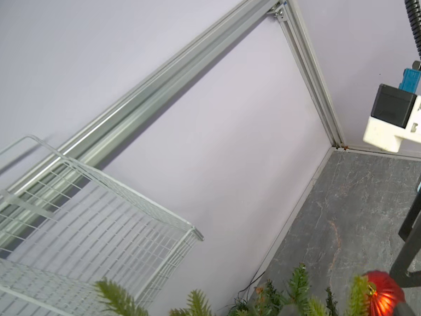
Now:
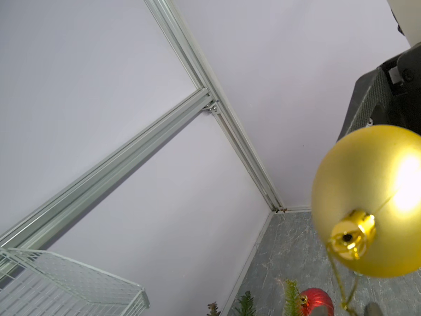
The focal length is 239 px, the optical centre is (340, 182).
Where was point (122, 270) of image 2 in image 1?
[184, 189]
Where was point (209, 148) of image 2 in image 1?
[272, 65]
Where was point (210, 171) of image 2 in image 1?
[271, 93]
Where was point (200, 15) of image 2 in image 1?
out of view
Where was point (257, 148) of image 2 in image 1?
[324, 70]
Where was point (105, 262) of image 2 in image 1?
[168, 179]
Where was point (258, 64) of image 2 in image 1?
out of view
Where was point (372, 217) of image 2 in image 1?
moved
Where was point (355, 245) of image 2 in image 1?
moved
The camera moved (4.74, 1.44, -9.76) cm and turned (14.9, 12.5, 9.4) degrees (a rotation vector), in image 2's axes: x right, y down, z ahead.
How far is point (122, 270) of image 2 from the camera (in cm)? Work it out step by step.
Match in image 1: (184, 189)
Lens distortion: small, but non-square pixels can throw off triangulation
Estimated depth ≈ 42.6 cm
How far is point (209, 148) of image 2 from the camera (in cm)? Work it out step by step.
Match in image 1: (272, 65)
Lens distortion: small, but non-square pixels can throw off triangulation
Estimated depth ≈ 62.8 cm
